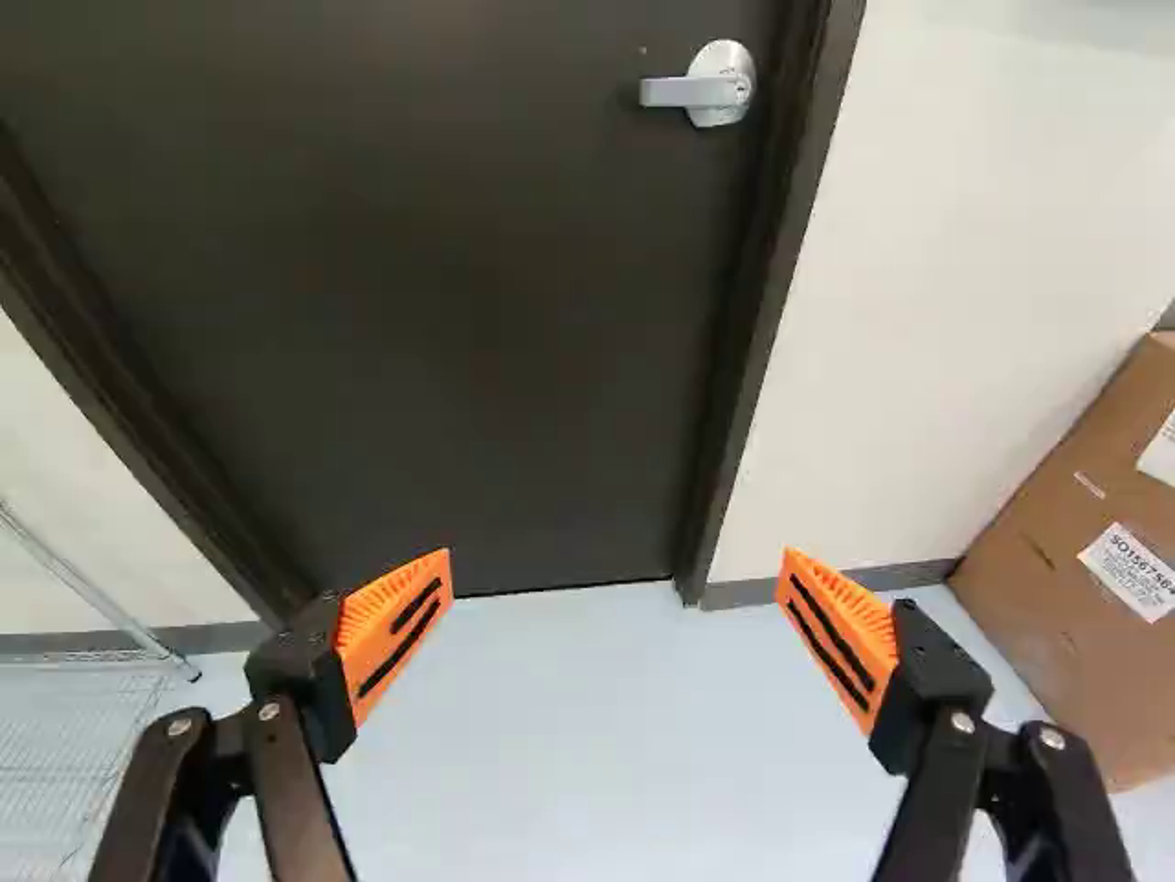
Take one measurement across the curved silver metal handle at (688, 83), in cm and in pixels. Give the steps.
True size: about 12.3 cm
Endpoints: (641, 83), (753, 83)
Apparent size = 753 - 641 = 112 px
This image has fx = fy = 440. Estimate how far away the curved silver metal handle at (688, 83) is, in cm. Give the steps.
Distance from the camera = focal length * true size / apparent size = 440 * 12.3 / 112 = 48.3 cm
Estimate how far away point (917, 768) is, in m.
0.092
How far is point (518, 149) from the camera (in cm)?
55.4
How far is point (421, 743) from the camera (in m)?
0.854
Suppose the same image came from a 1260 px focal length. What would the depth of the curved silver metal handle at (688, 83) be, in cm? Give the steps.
Distance from the camera = focal length * true size / apparent size = 1260 * 12.3 / 112 = 138.4 cm
